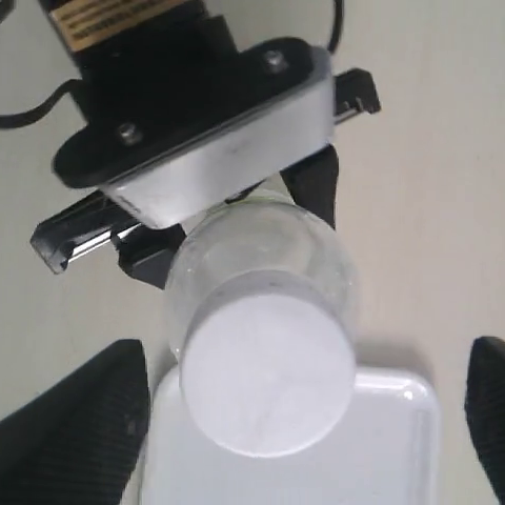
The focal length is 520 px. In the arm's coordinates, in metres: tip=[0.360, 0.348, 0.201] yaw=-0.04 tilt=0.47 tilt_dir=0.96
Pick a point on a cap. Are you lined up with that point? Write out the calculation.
Cap: pixel (265, 363)
Spot straight below the gripper: (310, 376)
Error right in the picture ≈ -0.012 m
Error up in the picture ≈ 0.005 m
Picture right, in the arm's axes = (cos(yaw), sin(yaw)) = (cos(-0.04), sin(-0.04)) = (0.999, -0.040)
Picture up, in the arm's axes = (-sin(yaw), cos(yaw)) = (0.040, 0.999)
Move = error right × picture right + error up × picture up = -0.012 × (0.999, -0.040) + 0.005 × (0.040, 0.999) = (-0.012, 0.005) m
Goal = tip + move = (0.360, 0.348) + (-0.012, 0.005) = (0.348, 0.353) m
Distance to move = √((-0.012)² + 0.005²) = 0.013 m
Lined up (within 0.02 m)? 0.013 < 0.02, so yes
